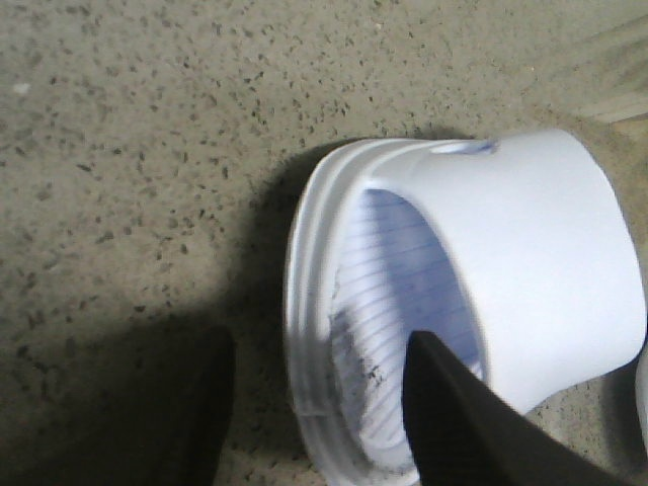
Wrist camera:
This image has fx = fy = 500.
Q1. Is the separation between pixel (474, 311) and the camera under 3 inches?
(1) No (2) Yes
A1. (1) No

Q2. What is the range offset of pixel (626, 330) behind pixel (165, 337)?
(1) 3.6 inches (2) 1.8 inches
A2. (2) 1.8 inches

Q3. Pixel (409, 438) to pixel (265, 432), how far?
(1) 2.6 inches (2) 1.7 inches
A3. (2) 1.7 inches

Q4. Compute the depth of pixel (487, 455) in camera coordinates.
(1) 6.8 inches (2) 2.8 inches (3) 10.7 inches (4) 4.3 inches
A4. (2) 2.8 inches

